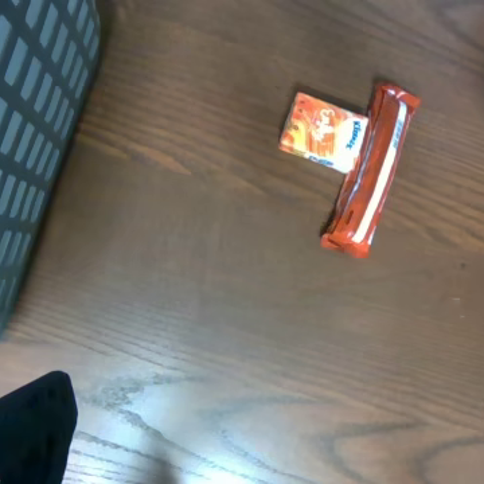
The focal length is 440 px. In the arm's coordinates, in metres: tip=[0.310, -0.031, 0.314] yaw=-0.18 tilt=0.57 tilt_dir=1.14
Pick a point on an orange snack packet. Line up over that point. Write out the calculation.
Orange snack packet: pixel (347, 237)
Going straight down, the gripper lands at: (223, 310)
Offset right in the picture ≈ 0.115 m
Offset up in the picture ≈ 0.072 m
Picture right, in the arm's axes = (cos(yaw), sin(yaw)) = (cos(-0.18), sin(-0.18)) = (0.984, -0.179)
Picture up, in the arm's axes = (-sin(yaw), cos(yaw)) = (0.179, 0.984)
Move = offset right × picture right + offset up × picture up = 0.115 × (0.984, -0.179) + 0.072 × (0.179, 0.984) = (0.126, 0.050) m
Target = tip + move = (0.310, -0.031) + (0.126, 0.050) = (0.436, 0.019) m
Distance to move = √(0.126² + 0.050²) = 0.136 m
Lined up already (within 0.02 m)? 0.136 ≥ 0.02, so no
